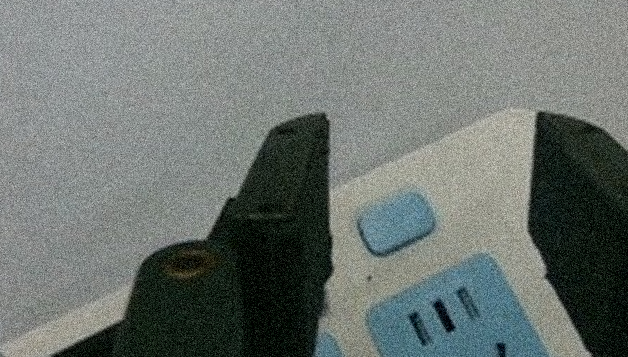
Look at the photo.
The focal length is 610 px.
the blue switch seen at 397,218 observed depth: 15.1 cm
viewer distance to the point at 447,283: 14.5 cm
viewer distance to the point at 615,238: 7.4 cm
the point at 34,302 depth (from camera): 19.1 cm
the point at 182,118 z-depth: 20.5 cm
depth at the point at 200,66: 21.2 cm
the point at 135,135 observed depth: 20.6 cm
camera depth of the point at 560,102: 18.8 cm
